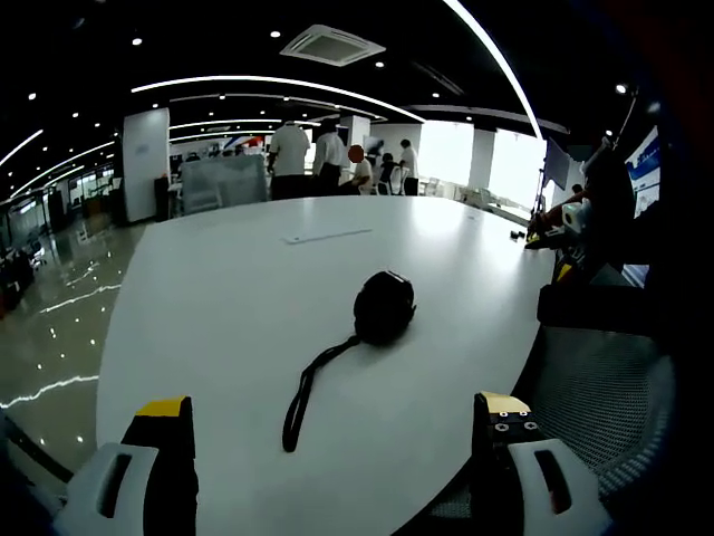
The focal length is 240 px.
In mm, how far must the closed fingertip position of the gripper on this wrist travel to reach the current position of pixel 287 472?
127

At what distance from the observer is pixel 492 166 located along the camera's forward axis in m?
4.793

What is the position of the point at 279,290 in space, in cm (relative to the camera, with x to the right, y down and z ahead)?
(-11.7, 1.3, 40.5)

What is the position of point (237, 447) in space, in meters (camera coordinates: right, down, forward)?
(-0.103, 0.155, 0.166)

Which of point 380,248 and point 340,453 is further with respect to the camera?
point 380,248

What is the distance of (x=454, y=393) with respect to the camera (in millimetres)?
238

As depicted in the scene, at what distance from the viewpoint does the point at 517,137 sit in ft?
12.897

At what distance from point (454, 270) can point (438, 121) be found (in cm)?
745.8

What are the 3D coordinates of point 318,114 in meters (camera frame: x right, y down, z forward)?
(-0.863, -5.329, 6.053)

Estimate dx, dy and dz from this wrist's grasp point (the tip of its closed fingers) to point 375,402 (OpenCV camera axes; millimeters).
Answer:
(28, 70, 114)

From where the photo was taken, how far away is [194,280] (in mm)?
409

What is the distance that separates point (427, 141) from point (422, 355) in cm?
769.3

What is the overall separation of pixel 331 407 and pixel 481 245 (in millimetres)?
772

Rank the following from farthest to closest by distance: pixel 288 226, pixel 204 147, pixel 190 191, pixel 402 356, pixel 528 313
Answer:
pixel 204 147 > pixel 190 191 > pixel 288 226 > pixel 528 313 > pixel 402 356

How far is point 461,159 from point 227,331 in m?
7.122

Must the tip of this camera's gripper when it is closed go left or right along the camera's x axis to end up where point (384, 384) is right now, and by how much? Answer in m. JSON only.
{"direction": "right", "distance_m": 0.041}

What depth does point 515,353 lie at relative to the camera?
0.953 ft

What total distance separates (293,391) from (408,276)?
33.9 cm

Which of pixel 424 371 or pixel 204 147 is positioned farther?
pixel 204 147

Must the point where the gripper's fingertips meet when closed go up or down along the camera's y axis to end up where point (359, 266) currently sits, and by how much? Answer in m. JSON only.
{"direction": "up", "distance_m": 0.095}

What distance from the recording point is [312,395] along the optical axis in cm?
23.2

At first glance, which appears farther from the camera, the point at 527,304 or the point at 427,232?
the point at 427,232

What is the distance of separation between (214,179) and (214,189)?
60mm

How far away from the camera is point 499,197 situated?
4798 mm

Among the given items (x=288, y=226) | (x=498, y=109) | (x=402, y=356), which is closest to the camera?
(x=402, y=356)

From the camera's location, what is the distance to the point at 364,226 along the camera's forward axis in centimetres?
77.7

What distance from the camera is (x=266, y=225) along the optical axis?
2.427 feet
